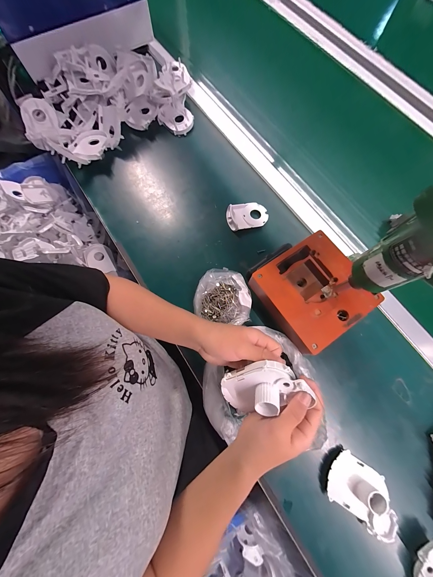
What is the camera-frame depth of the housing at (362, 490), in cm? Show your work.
Opposite edges: (328, 470), (397, 528)
Physical size across the view ~ 13.1 cm
Apparent size = sqrt((397 - 328)**2 + (528 - 470)**2) = 90 px
Focal length ~ 210 px
Distance from the camera = focal length * physical size / apparent size = 210 * 13.1 / 90 = 30.6 cm
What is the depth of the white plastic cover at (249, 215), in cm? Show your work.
Opposite edges: (226, 218), (268, 214)
Physical size across the view ~ 8.9 cm
Apparent size = sqrt((268 - 226)**2 + (218 - 214)**2) = 42 px
Distance from the camera = focal length * physical size / apparent size = 210 * 8.9 / 42 = 44.5 cm
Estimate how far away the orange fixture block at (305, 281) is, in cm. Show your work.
Opposite edges: (283, 249), (347, 330)
Physical size across the view ~ 17.9 cm
Apparent size = sqrt((347 - 283)**2 + (330 - 249)**2) = 103 px
Distance from the camera = focal length * physical size / apparent size = 210 * 17.9 / 103 = 36.5 cm
